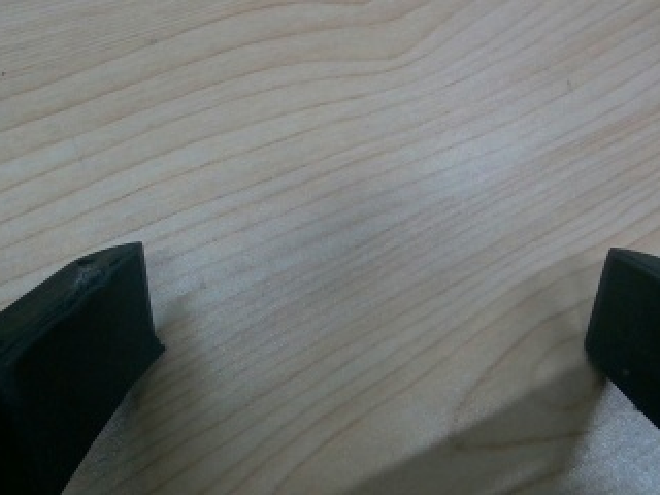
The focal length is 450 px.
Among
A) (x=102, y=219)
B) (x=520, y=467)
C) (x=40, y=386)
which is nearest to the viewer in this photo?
(x=40, y=386)

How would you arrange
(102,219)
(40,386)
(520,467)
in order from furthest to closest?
1. (102,219)
2. (520,467)
3. (40,386)

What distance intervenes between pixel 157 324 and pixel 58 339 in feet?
0.126

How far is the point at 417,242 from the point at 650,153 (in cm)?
7.0

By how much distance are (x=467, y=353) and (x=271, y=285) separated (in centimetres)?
4.6

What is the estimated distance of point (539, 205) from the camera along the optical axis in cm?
11.2

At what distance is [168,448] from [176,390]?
11 mm

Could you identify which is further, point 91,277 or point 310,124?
point 310,124

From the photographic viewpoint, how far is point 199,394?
93 mm

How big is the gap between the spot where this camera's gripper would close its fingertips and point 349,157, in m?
0.032

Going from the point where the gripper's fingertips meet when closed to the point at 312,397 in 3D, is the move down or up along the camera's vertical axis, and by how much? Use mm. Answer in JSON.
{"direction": "down", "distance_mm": 23}

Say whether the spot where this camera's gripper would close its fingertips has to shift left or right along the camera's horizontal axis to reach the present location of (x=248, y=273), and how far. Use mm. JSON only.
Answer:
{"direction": "left", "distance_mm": 28}

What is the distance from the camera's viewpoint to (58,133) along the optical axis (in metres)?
0.120

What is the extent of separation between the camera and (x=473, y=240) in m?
0.108

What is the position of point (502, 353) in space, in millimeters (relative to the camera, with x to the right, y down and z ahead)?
(37, 23, 97)

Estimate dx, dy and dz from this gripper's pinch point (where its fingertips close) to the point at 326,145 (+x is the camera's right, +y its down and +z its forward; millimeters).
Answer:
(-10, -35, 5)

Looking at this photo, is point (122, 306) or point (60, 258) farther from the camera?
point (60, 258)

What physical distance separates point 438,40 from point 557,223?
0.067 m

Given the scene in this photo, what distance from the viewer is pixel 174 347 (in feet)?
0.317

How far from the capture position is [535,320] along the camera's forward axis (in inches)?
3.92

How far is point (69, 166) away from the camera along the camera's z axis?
11.6cm

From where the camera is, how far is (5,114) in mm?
122

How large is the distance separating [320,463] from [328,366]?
0.019 metres

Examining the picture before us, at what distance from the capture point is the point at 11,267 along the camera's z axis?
4.09 inches

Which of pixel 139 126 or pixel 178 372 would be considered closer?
pixel 178 372

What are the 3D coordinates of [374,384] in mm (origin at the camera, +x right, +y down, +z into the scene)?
(9, 29, 94)

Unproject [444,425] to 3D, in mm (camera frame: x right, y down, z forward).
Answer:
(23, 36, 90)
